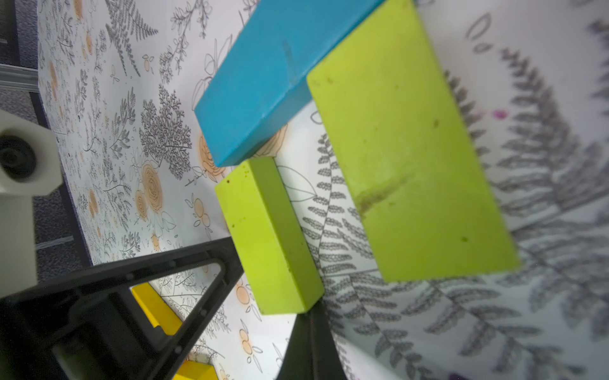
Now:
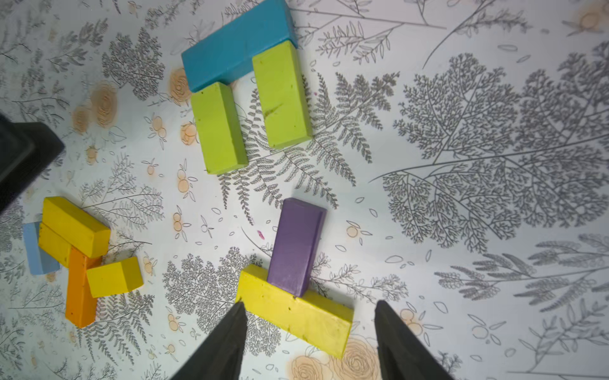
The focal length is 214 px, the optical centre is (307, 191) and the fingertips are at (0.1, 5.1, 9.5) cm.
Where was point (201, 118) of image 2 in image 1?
[236, 224]
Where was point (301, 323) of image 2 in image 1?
out of view
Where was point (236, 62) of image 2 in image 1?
[277, 97]
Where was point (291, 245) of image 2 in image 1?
out of view
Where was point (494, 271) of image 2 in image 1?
out of view
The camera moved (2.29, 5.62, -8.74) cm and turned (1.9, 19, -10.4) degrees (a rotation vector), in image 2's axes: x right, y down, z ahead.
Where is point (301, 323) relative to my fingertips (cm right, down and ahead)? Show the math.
Match in image 1: out of view, so can't triangulate
Estimated depth ≈ 15.4 cm
Right of the camera ≈ -0.4 cm
Down from the camera ≈ 8.9 cm
Offset = (right, down, depth) - fingertips = (-0.4, 8.9, 15.4) - (0.1, 5.1, 9.5) = (-0.5, 3.8, 5.9) cm
If I closed now, would that point be between the fingertips? no
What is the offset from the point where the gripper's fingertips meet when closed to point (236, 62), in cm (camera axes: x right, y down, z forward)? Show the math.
Match in image 1: (277, 97)
Lens distortion: small, but non-square pixels can throw off triangulation
Estimated depth ≈ 15.2 cm
Right of the camera ≈ -5.0 cm
Down from the camera ≈ -8.6 cm
Offset = (right, down, depth) - fingertips = (-5.0, -8.6, 15.2) - (0.1, 5.1, 9.5) = (-5.1, -13.7, 5.7) cm
If I closed now, would that point be between the fingertips? no
